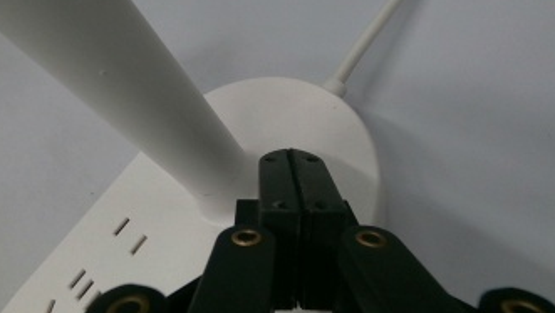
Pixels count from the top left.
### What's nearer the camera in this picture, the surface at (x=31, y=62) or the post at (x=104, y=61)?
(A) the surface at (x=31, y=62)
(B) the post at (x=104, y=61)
B

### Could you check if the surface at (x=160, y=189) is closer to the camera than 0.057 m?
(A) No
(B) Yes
A

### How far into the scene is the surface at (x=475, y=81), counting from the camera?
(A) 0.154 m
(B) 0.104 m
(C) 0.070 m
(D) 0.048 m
A

